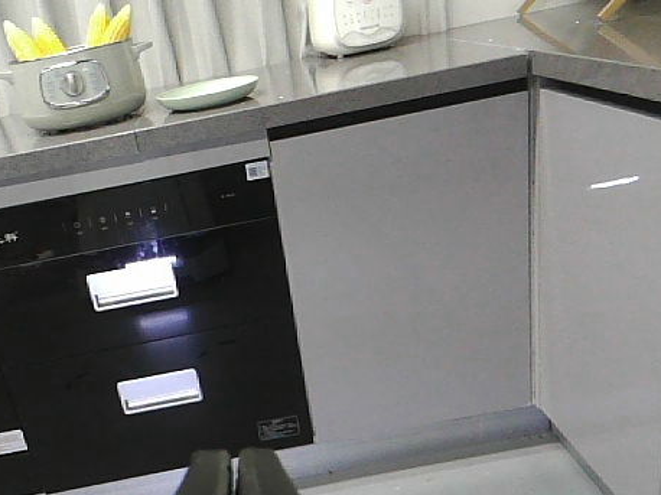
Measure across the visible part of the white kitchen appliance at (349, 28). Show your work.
Actual span ≈ 21.1 cm
Opposite edges: (309, 28), (401, 28)
Apparent span = 401 − 309 = 92 px
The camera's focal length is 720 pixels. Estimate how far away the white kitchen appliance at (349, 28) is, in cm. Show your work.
Distance from the camera = focal length × actual span / apparent span = 720 × 21.1 / 92 = 165.1 cm
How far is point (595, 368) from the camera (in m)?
1.208
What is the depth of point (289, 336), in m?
1.435
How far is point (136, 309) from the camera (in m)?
1.389
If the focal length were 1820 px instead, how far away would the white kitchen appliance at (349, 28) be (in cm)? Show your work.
Distance from the camera = focal length × actual span / apparent span = 1820 × 21.1 / 92 = 417.4 cm
